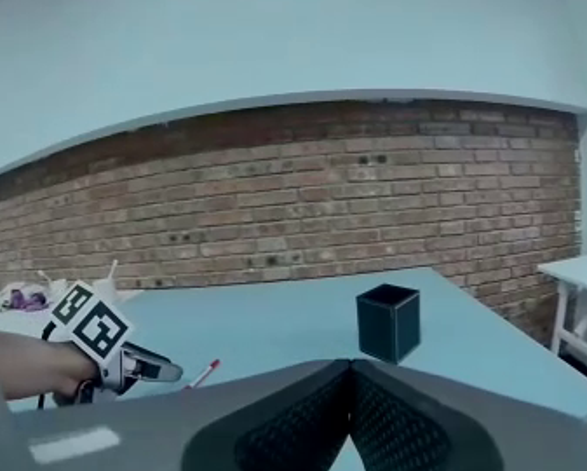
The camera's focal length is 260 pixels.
What's the distance to point (256, 105) from the camera position?

It's roughly 88.3 centimetres from the lens.

Which is further off, point (244, 281) or point (443, 72)?

Point (244, 281) sits farther back.

Camera-to-point (518, 267) range?

Roughly 87.8 centimetres from the viewpoint.

Find the distance between point (450, 273) and the camera.

92.5 centimetres.

If I'm looking through this camera, how far away is point (544, 156)?

Looks like 79.9 centimetres.

How far does point (392, 213) lie from the point of view of this shot?

Roughly 92.9 centimetres.

